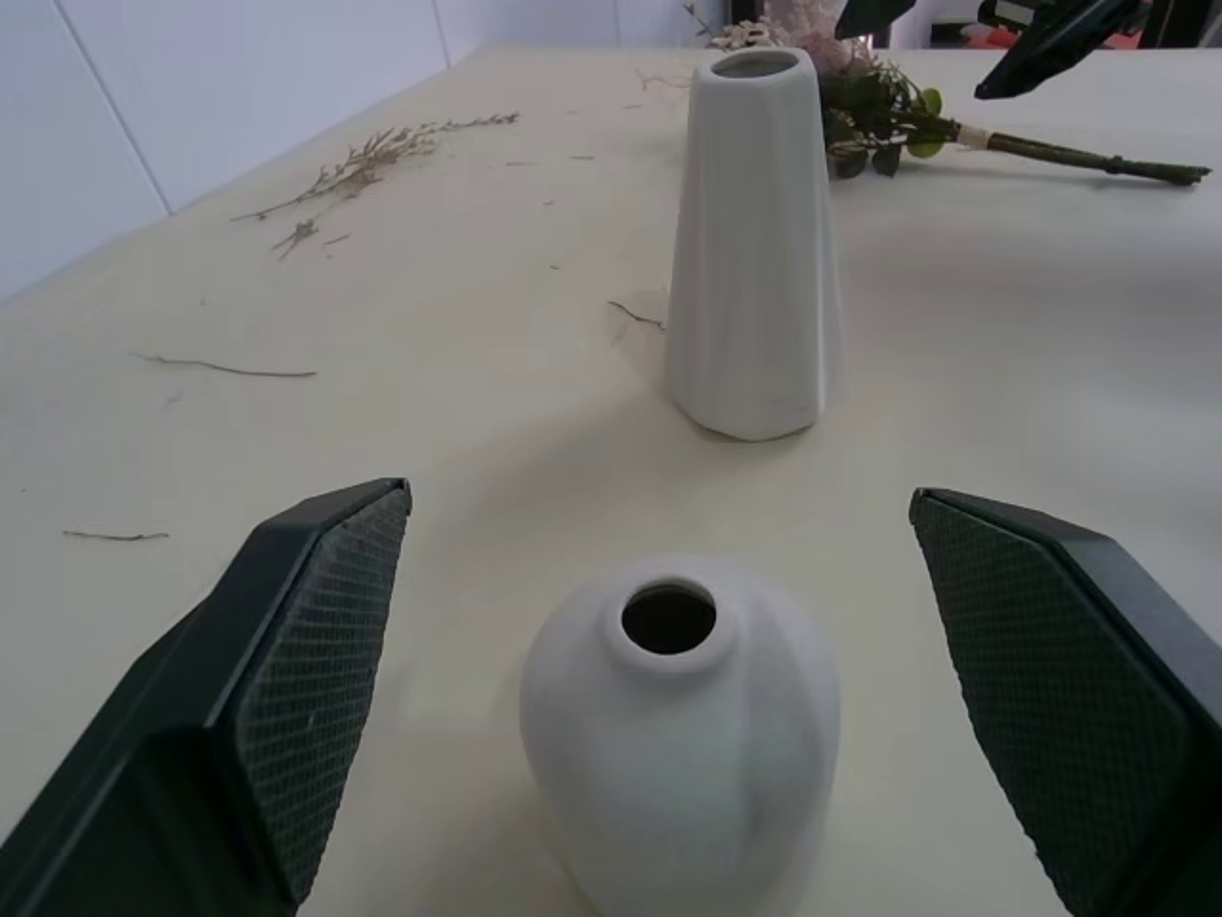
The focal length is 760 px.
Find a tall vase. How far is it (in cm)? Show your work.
Pixel: (751, 239)
Edges: (742, 438), (776, 48)
Span in the image = sqrt((776 - 742)**2 + (438 - 48)**2) = 391 px
True span ~ 14.0 cm
Distance = focal length * true span / span in the image = 760 * 14.0 / 391 = 27.2 cm
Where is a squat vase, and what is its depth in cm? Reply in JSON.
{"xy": [676, 755], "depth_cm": 12.4}
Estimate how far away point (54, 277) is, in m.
0.570
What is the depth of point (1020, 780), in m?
0.078
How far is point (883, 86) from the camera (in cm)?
46.9
